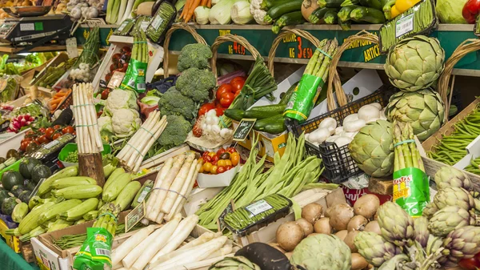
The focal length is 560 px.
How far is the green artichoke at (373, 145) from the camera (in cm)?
297.1
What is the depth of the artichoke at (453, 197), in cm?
224.0
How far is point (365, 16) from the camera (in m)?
3.453
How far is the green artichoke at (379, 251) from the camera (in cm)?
214.8
